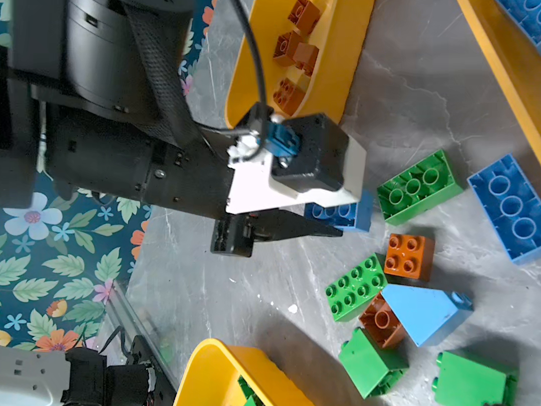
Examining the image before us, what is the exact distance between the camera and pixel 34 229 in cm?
72.3

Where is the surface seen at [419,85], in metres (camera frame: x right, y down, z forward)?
(0.141, -0.102, 0.309)

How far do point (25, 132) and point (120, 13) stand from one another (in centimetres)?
7.3

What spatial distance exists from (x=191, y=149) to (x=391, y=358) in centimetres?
20.6

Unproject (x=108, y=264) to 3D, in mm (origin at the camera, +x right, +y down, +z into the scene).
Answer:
(-361, 134, 806)

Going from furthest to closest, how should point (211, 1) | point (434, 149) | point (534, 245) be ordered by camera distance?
point (211, 1), point (434, 149), point (534, 245)

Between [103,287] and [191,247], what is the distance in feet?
1.192

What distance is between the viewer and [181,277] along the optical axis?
1.890 feet

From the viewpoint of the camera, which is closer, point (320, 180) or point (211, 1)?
point (320, 180)

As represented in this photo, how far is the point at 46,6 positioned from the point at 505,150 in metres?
0.282

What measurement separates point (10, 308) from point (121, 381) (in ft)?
1.212

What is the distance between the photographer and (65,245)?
75.6 centimetres

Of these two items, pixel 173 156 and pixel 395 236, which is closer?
pixel 173 156

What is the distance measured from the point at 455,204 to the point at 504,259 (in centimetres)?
5.4

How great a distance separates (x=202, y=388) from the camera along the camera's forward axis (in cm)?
38.6

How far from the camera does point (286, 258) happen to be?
0.392m

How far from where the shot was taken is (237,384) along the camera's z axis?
1.294 ft

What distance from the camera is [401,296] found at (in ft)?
0.782

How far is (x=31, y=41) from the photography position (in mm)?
165

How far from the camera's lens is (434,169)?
255mm

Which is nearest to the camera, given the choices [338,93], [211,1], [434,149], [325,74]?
[434,149]

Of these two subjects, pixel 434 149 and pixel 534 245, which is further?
pixel 434 149

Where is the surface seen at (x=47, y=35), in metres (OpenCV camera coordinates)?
(-0.096, -0.068, 0.165)
